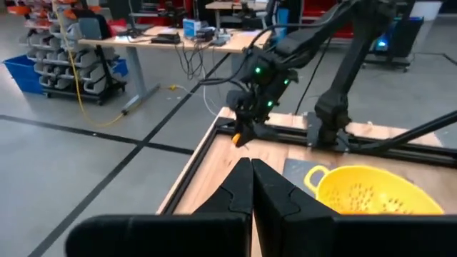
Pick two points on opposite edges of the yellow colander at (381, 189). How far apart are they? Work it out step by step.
Real span ~ 15.2 cm
Edge pixels: (310, 189), (422, 190)
Apparent span = sqrt((422 - 310)**2 + (190 - 189)**2) = 112 px
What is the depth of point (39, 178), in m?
1.801
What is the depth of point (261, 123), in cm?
50.6
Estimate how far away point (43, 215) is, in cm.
151.9
